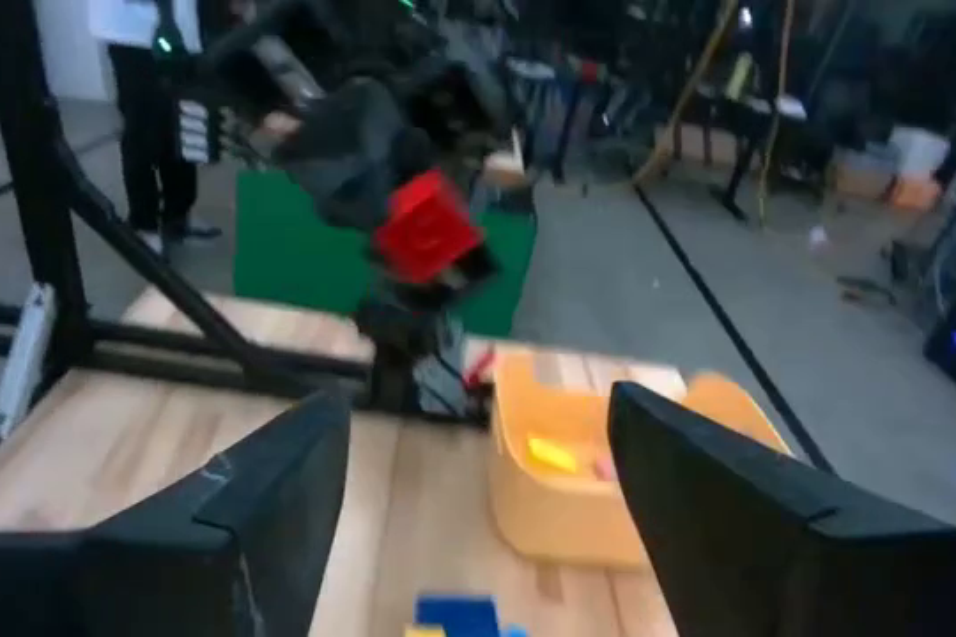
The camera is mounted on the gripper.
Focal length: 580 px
Given the gripper's current pointing direction, how far ahead of the fingertips is the yellow bin seen at 560,514 (centimeters)? Just the number.
Answer:
29.3
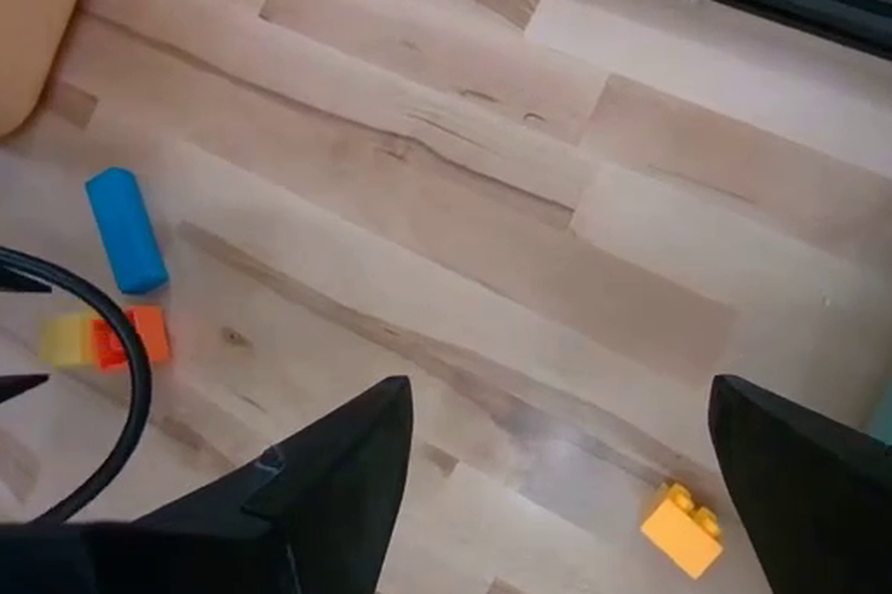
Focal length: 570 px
Given the gripper's current pointing direction, how far ahead of the fingertips is the yellow block seen at 681,528 (centimeters)? Just the number.
Answer:
10.1
